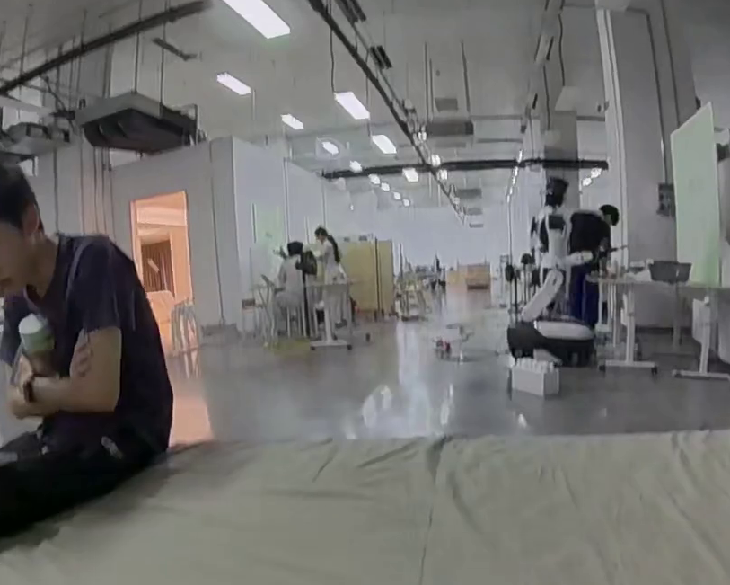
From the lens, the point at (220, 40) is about 6.76 m away.
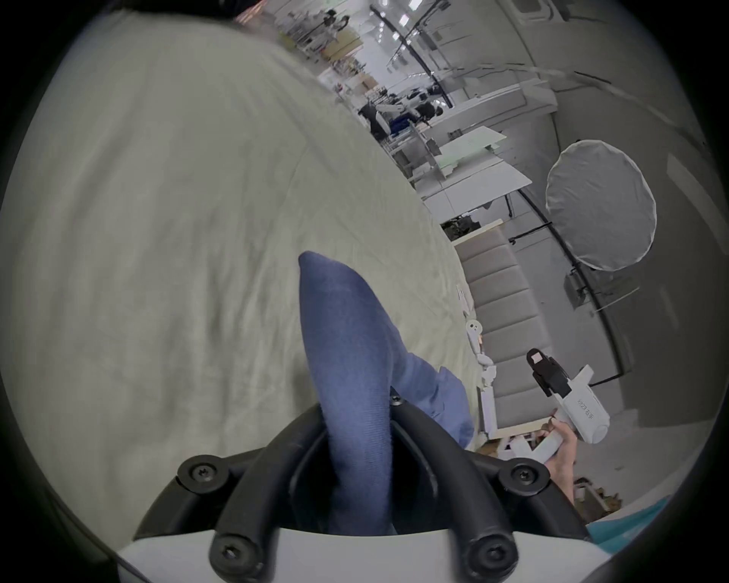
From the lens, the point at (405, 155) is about 4.67 m away.
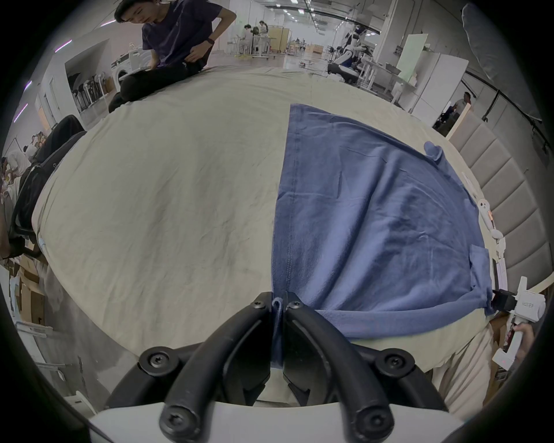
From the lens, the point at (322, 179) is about 0.22 m away.
